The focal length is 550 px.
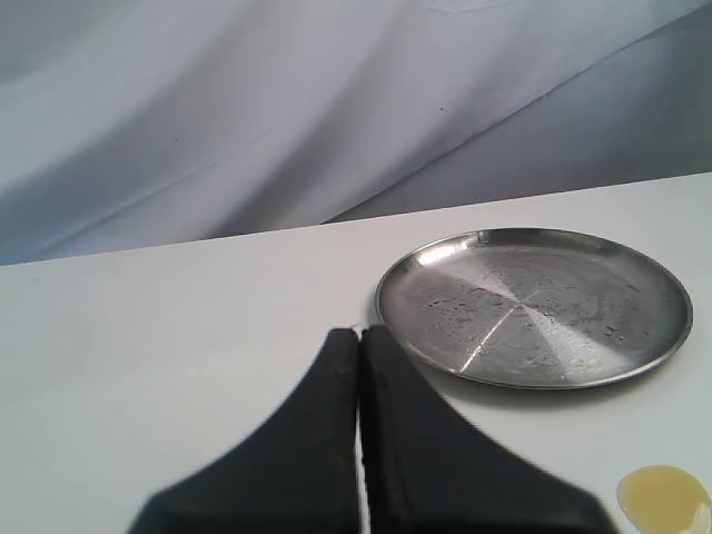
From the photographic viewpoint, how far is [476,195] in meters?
0.988

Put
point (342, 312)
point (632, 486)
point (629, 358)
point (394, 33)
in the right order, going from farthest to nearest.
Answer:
1. point (394, 33)
2. point (342, 312)
3. point (629, 358)
4. point (632, 486)

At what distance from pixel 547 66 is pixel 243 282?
61.7 centimetres

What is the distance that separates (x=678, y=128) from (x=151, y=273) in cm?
86.8

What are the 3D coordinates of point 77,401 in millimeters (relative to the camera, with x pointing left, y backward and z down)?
(212, -424, 122)

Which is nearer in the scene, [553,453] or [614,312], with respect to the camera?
[553,453]

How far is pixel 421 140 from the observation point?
35.99 inches

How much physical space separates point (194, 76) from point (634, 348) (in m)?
0.668

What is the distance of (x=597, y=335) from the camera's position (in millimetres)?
409

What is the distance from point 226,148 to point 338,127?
0.180 m

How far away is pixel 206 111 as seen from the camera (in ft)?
2.701

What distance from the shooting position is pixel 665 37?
86.7 centimetres

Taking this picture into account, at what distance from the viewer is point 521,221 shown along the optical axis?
0.622 meters

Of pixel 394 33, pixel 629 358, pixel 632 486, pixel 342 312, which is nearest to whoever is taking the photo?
pixel 632 486

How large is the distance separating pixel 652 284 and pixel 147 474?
39.9 cm

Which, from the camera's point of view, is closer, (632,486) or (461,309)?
(632,486)

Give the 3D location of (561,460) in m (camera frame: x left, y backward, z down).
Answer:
(-0.121, -0.323, 0.127)

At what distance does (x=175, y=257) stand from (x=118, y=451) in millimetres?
302

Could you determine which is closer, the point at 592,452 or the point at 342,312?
the point at 592,452

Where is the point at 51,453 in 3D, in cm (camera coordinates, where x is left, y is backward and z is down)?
(20.5, -37.6, 14.3)

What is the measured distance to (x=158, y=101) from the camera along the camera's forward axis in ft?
2.619

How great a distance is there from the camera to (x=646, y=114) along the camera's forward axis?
0.923m

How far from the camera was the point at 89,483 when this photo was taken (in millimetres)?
350
